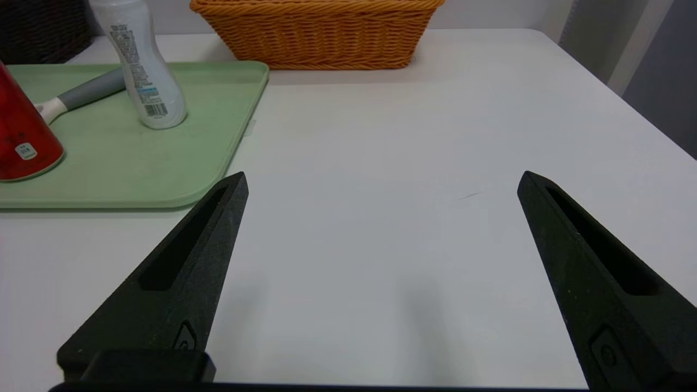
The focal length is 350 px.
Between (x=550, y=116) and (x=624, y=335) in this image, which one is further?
(x=550, y=116)

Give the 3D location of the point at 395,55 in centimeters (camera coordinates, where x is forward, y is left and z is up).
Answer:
(43.7, -5.5, 17.8)

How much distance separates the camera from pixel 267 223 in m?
0.26

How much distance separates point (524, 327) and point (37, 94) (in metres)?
0.56

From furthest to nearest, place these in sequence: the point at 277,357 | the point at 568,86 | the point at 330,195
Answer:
1. the point at 568,86
2. the point at 330,195
3. the point at 277,357

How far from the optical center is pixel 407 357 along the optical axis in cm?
18.1

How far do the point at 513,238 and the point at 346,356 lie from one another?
136 millimetres

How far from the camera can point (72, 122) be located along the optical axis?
36.8 centimetres

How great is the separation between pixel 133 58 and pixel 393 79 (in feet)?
0.90

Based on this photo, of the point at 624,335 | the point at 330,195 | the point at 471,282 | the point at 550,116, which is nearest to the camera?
the point at 624,335

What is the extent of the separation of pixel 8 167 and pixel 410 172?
326 millimetres

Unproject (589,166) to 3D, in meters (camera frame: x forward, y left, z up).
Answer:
(0.295, -0.201, 0.027)

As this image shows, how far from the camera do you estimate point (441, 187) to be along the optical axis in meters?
0.28

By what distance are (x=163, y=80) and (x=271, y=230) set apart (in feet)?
0.64

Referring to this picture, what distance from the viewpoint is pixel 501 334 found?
0.19m

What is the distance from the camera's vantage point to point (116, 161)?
0.32 meters

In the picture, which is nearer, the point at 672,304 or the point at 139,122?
the point at 672,304

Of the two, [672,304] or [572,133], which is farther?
[572,133]

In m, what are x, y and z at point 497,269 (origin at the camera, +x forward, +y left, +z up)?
(0.220, -0.091, -0.045)

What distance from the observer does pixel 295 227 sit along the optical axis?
9.89 inches

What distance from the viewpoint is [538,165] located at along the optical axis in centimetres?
29.8

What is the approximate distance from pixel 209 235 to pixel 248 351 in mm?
122

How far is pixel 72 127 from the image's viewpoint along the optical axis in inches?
14.20
